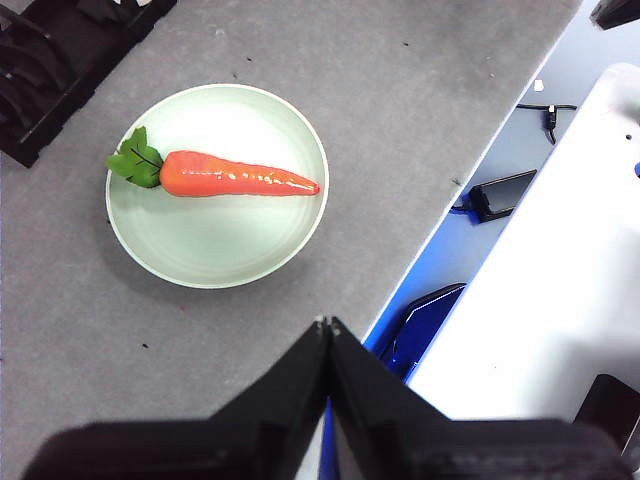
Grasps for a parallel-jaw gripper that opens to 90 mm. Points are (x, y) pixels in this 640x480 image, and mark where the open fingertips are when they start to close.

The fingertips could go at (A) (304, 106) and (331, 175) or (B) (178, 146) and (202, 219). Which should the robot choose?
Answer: B

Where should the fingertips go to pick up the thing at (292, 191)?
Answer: [[220, 152], [220, 207]]

